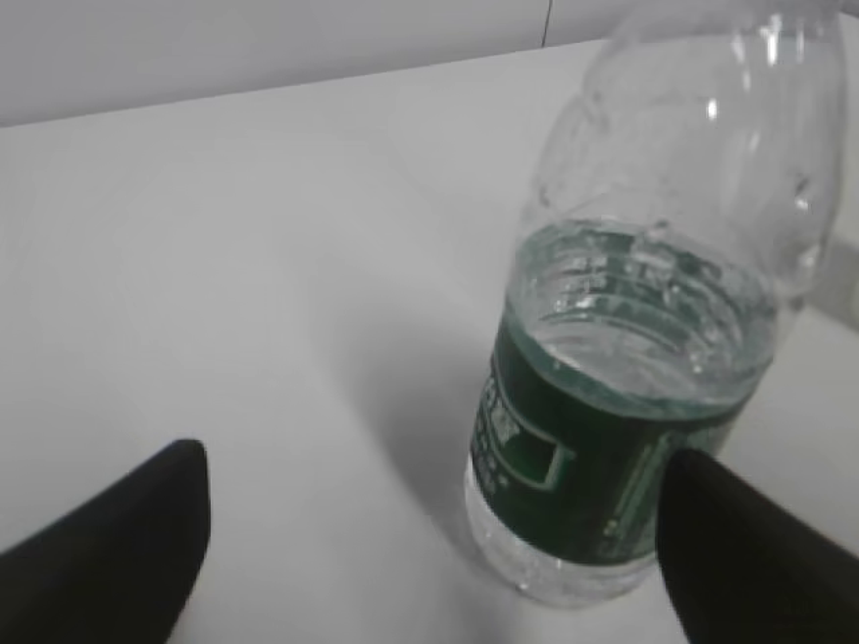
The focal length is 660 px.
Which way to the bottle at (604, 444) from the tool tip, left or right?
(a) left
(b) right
b

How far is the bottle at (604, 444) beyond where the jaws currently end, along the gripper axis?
1.3 centimeters

